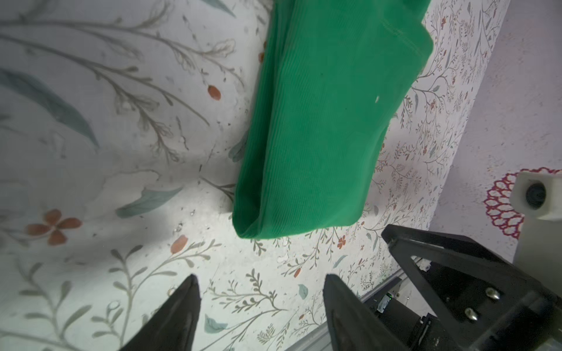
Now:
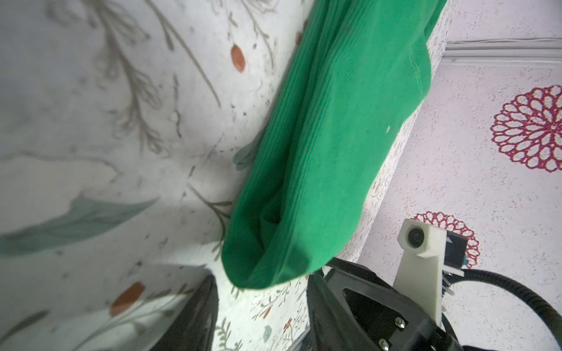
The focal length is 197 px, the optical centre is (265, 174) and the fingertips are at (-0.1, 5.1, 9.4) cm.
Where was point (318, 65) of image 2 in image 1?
[276, 75]
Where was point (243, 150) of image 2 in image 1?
[235, 148]
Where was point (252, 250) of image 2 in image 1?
[251, 214]
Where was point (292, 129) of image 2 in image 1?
[268, 125]
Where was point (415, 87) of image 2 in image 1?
[406, 49]
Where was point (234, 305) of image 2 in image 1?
[259, 260]
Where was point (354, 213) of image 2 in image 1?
[349, 181]
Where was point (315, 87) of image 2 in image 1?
[275, 92]
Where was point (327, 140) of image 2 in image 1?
[292, 130]
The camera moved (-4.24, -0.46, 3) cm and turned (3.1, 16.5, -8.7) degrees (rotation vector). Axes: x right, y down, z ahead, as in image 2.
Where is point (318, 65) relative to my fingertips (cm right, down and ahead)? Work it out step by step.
Match in image 1: (276, 75)
Lens distortion: small
Corrected for the turn = (276, 75) rotated by (-3.1, -16.5, 8.7) degrees = (233, 85)
Parallax in x = 233 - 318 = -85 px
Pixels from centre = 233 - 265 = -32 px
Depth = (focal length · move right - pixels from centre · move ahead) / parallax = (197 · (-4.24) - (-32) · 3) / (-85) = (-835.28 - (-96)) / (-85) = -739.28 / (-85) = 8.7 cm
Right of the camera ≈ 2.3 cm
Down from the camera ≈ -4.5 cm
From the fingertips = (right, down, depth) - fingertips = (2.3, -4.5, 8.7) - (-0.1, 5.1, 9.4) = (2.4, -9.6, -0.7) cm
Between the fingers? no
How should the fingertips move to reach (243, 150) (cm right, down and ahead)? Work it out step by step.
Match in image 1: (235, 148)
Lens distortion: small
Corrected for the turn = (235, 148) rotated by (-3.1, -16.5, 8.7) degrees = (177, 148)
Parallax in x = 177 - 243 = -66 px
Pixels from centre = 177 - 265 = -88 px
Depth = (focal length · move right - pixels from centre · move ahead) / parallax = (197 · (-4.24) - (-88) · 3) / (-66) = (-835.28 - (-264)) / (-66) = -571.28 / (-66) = 8.7 cm
Right of the camera = (x - centre x) · depth / focal length = (243 - 265) · 8.7 / 197 = -1.0 cm
Down from the camera = (y - centre y) · depth / focal length = (150 - 174) · 8.7 / 197 = -1.1 cm
From the fingertips = (right, down, depth) - fingertips = (-1.0, -1.1, 8.7) - (-0.1, 5.1, 9.4) = (-0.9, -6.2, -0.7) cm
Between the fingers? no
